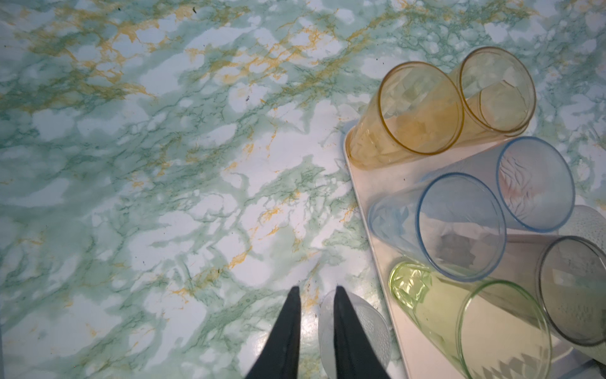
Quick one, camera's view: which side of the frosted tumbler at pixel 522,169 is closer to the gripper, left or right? Left
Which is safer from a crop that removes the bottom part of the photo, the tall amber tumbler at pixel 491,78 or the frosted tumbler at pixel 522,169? The tall amber tumbler
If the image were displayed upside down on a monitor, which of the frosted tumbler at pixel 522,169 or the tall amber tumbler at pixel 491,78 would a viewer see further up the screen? The frosted tumbler
